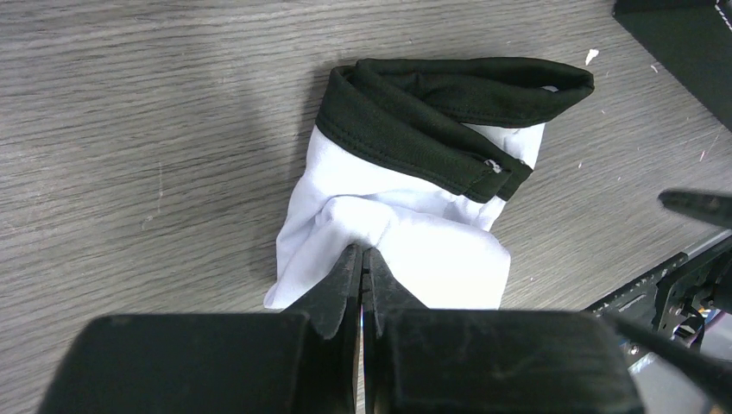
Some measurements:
[request] The surface at (365, 142) from the surface at (711, 19), distance? Use cm.
[reply] 17.2cm
[request] camera-to-surface at (711, 19) minus camera-to-surface at (252, 213)? Use cm.
[reply] 2.7cm
[request] Report the point-to-point distance between the surface at (233, 187) and the surface at (252, 213). Use cm.
[reply] 1.3cm
[request] Say the depth of the surface at (590, 60). Use cm.
[reply] 20.0cm
[request] How far is the surface at (233, 187) from me, looking through this camera? Use cm.
[reply] 13.4cm
[request] The surface at (345, 30) or the surface at (117, 125): which one is nearer the camera?
[reply] the surface at (117, 125)
[request] Judging from the image, how far is the surface at (590, 60) from the surface at (345, 30)? Use cm.
[reply] 14.6cm
[request] How far does the camera sit from the surface at (365, 142)? Use cm.
[reply] 13.2cm
